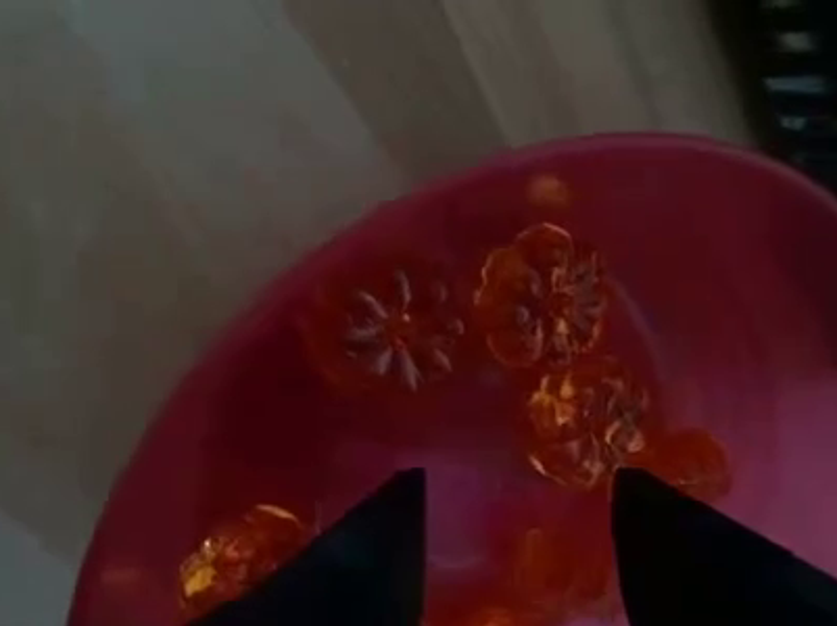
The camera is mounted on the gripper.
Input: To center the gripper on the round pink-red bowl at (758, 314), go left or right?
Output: Right
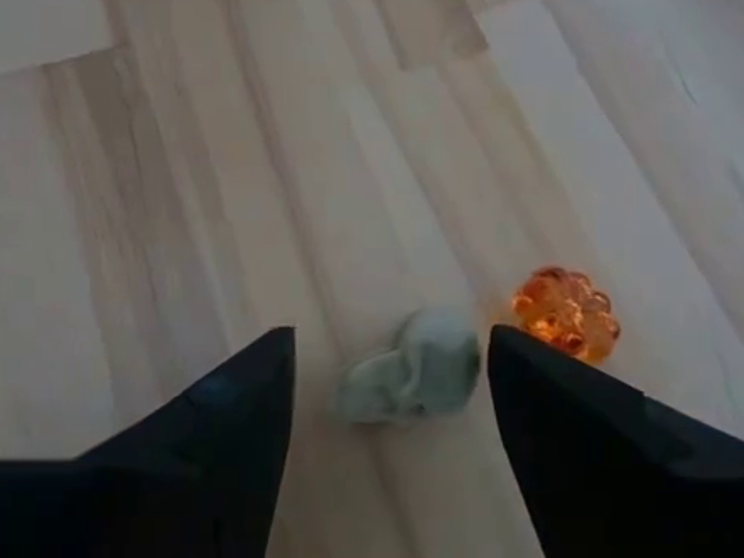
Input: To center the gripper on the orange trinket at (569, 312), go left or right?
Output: Right
